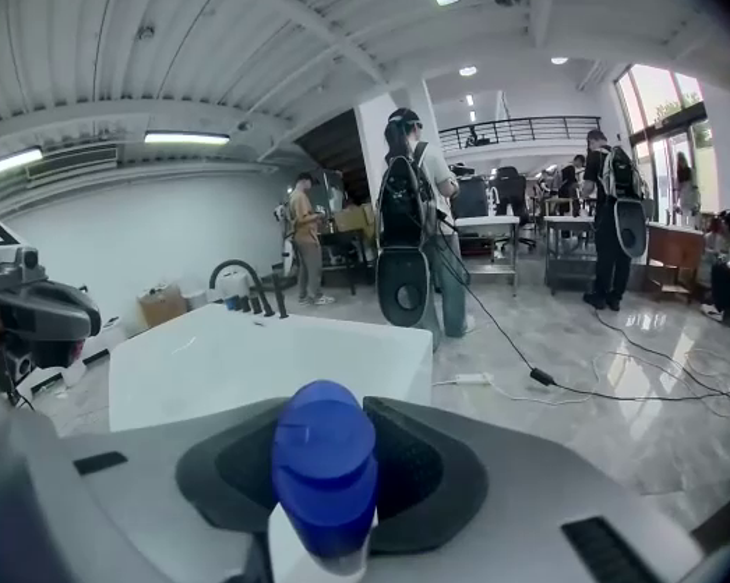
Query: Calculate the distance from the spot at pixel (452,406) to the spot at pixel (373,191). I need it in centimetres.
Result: About 285.0 centimetres.
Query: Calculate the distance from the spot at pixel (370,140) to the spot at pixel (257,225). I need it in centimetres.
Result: About 281.9 centimetres.
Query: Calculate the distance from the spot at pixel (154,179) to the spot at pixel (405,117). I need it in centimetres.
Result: About 386.9 centimetres.
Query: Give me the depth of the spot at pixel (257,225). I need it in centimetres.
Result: About 401.3 centimetres.
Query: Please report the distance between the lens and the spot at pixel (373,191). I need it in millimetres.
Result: About 2940 millimetres.
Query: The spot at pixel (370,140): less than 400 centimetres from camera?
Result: Yep.
